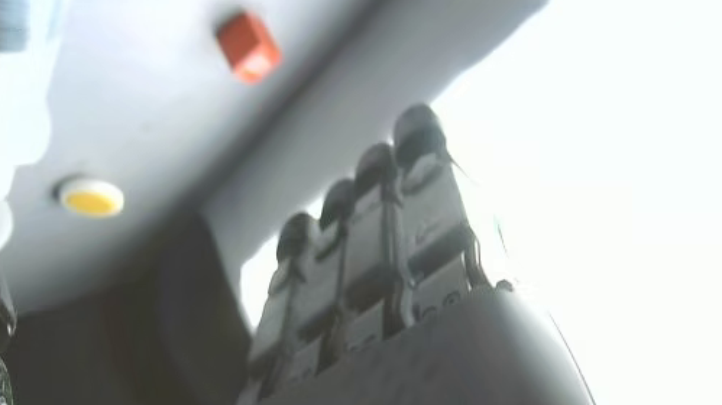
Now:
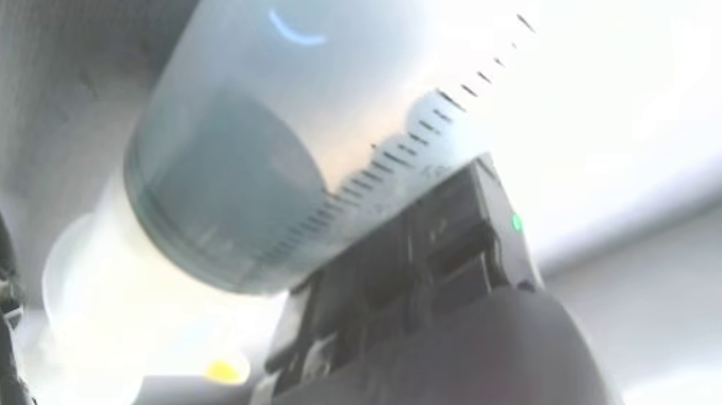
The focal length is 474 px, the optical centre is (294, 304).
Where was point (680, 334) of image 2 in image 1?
[451, 48]
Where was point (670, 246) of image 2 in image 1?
out of view
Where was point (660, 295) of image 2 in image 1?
[433, 19]
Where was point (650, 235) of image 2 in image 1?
out of view
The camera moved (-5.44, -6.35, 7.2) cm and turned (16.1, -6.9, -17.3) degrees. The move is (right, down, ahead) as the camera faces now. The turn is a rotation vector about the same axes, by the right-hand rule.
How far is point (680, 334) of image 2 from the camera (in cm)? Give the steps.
In image 1: (451, 48)
Lens distortion: small
With the camera's turn undone = (451, 48) rotated by (-16.1, 6.9, 17.3) degrees = (548, 252)
Parallax in x = 548 - 680 = -132 px
Pixels from centre = 548 - 294 = 254 px
Depth = (focal length × move right - pixels from centre × move ahead) / parallax = (474 × (-5.44) - 254 × 7.2) / (-132) = (-2578.56 - 1828.8) / (-132) = -4407.36 / (-132) = 33.4 cm
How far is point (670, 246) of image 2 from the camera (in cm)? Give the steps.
In image 1: out of view, so can't triangulate
Estimated depth ≈ 34.1 cm
